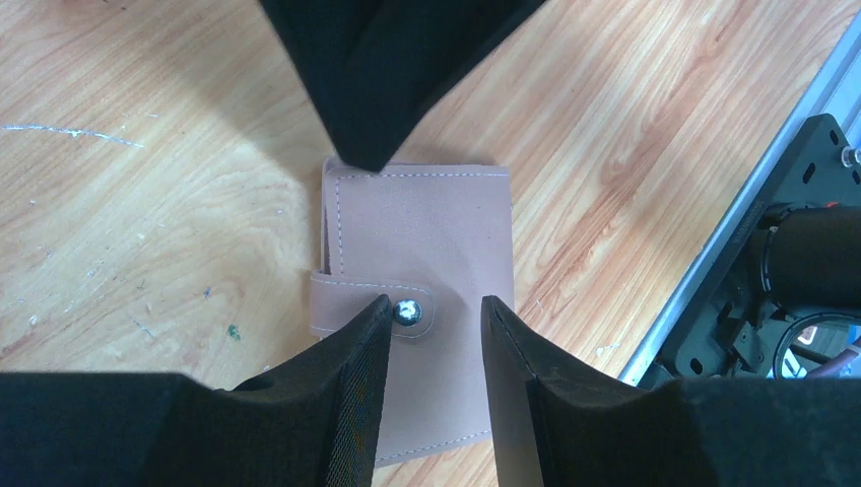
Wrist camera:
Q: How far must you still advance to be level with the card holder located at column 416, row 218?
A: Approximately 3.0 cm.
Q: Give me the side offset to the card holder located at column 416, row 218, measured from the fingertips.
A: 0.8 cm left.
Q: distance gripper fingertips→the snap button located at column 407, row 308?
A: Approximately 1.1 cm.
